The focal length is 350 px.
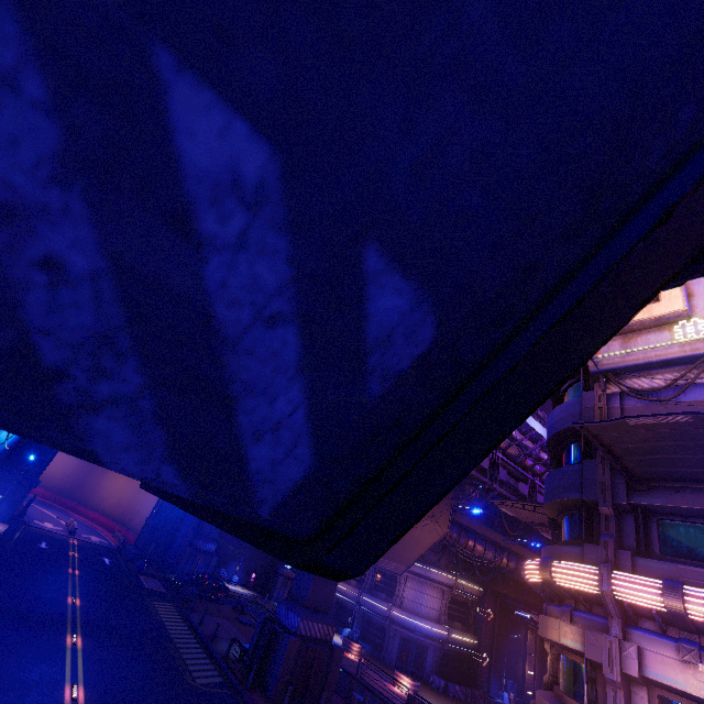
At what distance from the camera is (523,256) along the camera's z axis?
2.45ft

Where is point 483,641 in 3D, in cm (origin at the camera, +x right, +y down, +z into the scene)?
(1351, 2980, 3619)

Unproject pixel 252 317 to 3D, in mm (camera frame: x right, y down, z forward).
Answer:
(-192, -67, 677)

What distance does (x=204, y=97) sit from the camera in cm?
52

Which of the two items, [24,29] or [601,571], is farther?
[601,571]

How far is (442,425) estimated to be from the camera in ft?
2.77

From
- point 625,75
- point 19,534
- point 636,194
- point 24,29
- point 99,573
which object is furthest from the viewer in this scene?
point 19,534

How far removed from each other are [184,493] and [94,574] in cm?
3914

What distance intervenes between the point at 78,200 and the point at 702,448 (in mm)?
13855

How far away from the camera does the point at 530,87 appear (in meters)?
0.61

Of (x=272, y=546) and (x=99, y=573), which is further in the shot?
(x=99, y=573)

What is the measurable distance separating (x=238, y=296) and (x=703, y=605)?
1423 cm

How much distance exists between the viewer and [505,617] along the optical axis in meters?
39.7

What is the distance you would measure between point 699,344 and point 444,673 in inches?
1527

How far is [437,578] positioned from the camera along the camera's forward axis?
3581 centimetres

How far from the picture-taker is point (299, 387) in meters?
0.76

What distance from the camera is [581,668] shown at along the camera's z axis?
37.7ft

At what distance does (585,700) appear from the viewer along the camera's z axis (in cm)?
1047

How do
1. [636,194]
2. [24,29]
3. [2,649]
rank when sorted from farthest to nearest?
1. [2,649]
2. [636,194]
3. [24,29]

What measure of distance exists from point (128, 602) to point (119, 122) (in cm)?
3476

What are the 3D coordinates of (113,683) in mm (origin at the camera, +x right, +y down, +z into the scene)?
(-10154, 14140, 15008)

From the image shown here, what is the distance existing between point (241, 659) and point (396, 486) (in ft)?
94.3

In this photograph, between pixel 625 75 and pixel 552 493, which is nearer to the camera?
pixel 625 75
